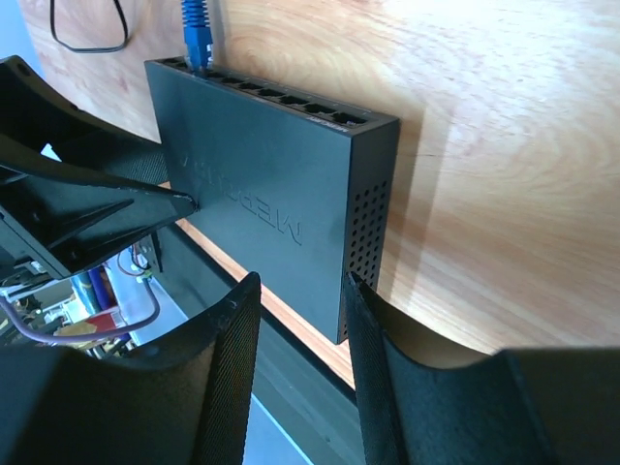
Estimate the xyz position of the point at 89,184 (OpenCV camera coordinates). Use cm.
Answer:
(-11.1, -2.4, 19.2)

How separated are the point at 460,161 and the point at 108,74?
1.119ft

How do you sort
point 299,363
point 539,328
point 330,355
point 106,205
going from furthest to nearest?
1. point 299,363
2. point 330,355
3. point 106,205
4. point 539,328

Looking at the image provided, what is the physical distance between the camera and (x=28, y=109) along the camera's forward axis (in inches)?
8.61

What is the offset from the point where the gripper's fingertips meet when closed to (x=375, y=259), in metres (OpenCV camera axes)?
(0.030, -0.008, 0.009)

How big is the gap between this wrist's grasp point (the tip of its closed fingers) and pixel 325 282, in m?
0.01

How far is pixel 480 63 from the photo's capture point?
10.3cm

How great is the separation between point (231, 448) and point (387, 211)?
0.10 meters

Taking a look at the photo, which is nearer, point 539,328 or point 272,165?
point 539,328

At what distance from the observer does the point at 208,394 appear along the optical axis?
6.9 cm

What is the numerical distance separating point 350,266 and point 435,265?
0.106 ft

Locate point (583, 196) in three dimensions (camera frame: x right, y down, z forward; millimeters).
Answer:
(72, -9, 96)

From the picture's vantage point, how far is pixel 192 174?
215 mm

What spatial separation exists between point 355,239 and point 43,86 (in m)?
0.21

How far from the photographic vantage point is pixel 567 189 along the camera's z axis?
0.10 meters

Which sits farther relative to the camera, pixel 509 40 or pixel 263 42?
pixel 263 42

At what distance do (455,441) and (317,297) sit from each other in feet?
0.39

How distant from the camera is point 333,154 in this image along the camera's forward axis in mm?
124

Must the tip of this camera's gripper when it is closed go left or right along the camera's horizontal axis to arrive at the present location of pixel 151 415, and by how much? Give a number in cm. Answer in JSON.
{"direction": "left", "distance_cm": 2.0}

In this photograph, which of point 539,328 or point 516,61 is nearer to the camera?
point 516,61

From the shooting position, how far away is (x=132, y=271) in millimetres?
516

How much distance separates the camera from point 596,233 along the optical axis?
9.7 cm

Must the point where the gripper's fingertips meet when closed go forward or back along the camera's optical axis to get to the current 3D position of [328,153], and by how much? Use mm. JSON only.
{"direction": "back", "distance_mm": 24}

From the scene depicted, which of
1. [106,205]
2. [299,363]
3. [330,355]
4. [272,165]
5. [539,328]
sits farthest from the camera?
[299,363]

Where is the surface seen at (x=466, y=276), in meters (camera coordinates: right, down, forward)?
(0.057, 0.016, 0.133)

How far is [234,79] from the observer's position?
0.567 feet

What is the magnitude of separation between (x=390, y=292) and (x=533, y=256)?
0.07m
